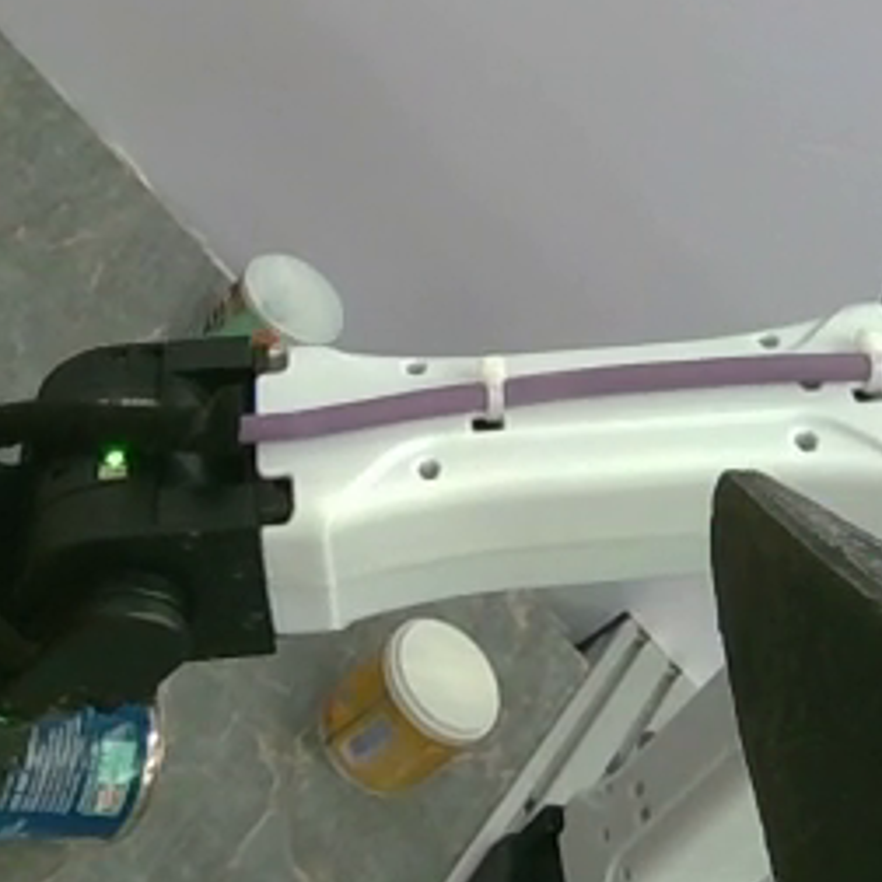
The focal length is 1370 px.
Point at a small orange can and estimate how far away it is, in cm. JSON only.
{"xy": [414, 705], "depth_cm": 66.2}
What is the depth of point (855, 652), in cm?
10.5
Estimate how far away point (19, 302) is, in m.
0.789
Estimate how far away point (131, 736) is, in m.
0.549
